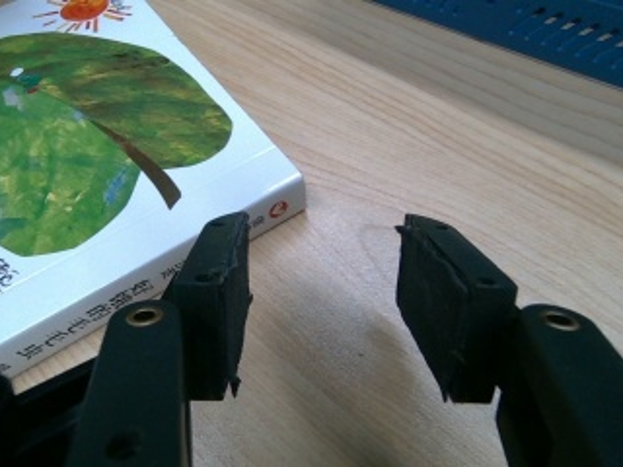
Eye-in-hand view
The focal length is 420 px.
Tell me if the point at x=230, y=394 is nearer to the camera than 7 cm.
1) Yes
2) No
2
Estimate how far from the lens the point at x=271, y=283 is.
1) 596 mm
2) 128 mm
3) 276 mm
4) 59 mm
2
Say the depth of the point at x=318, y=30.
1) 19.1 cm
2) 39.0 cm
1
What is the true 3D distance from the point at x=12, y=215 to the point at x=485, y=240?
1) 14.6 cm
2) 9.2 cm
1
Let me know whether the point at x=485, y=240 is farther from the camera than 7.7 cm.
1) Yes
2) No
1
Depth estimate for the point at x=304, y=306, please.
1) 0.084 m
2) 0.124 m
2
